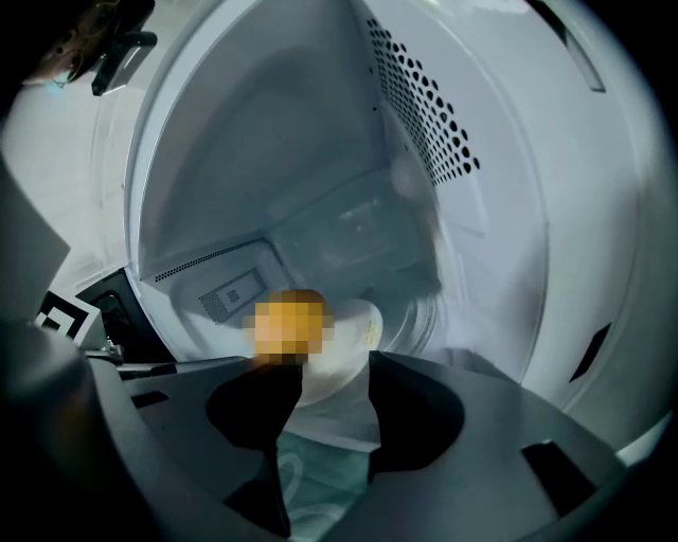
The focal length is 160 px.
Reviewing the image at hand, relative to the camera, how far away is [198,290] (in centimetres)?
19.5

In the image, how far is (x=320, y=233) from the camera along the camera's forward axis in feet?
0.988

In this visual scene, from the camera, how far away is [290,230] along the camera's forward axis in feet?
1.034

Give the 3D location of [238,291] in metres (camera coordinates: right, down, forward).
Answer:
(-0.179, 0.033, 0.259)

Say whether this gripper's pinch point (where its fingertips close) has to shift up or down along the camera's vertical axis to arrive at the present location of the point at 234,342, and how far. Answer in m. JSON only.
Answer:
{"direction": "down", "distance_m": 0.062}

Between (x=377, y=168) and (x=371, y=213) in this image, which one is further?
(x=371, y=213)

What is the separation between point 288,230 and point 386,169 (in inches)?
8.44

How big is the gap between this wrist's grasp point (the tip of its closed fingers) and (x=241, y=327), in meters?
0.215

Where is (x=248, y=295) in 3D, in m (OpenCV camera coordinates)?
(-0.168, 0.042, 0.275)

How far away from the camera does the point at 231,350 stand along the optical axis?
222 millimetres

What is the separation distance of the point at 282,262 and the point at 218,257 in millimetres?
136

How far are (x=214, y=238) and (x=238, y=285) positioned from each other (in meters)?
0.096

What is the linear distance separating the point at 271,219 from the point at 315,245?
0.096 m

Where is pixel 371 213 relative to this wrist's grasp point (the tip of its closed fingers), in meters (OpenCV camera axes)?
(0.062, -0.155, 0.151)

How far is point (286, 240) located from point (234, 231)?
0.117 meters

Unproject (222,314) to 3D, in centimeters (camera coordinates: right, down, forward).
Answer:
(-18.8, 6.8, 22.4)

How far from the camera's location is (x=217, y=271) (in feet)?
0.746

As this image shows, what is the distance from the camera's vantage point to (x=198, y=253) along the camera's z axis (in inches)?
7.39

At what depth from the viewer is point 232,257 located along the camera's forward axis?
25.4 centimetres

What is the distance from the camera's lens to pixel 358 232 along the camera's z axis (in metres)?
0.279

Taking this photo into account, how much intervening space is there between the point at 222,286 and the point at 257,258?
94mm

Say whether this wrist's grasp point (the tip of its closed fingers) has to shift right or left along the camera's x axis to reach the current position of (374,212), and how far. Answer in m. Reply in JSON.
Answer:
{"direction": "right", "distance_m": 0.067}

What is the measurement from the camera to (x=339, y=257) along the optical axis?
308 mm
